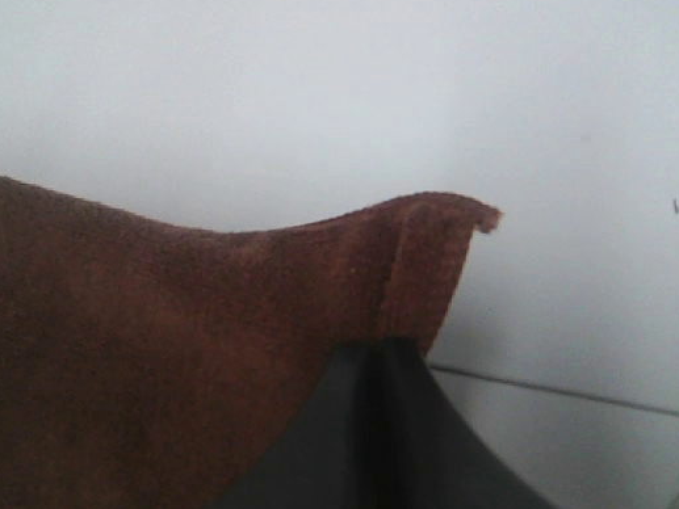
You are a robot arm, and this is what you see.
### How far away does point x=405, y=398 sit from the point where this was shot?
3.7 in.

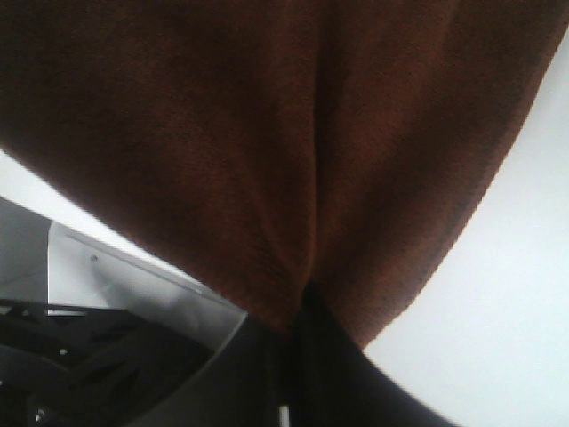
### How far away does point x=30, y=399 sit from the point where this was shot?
16.6 in.

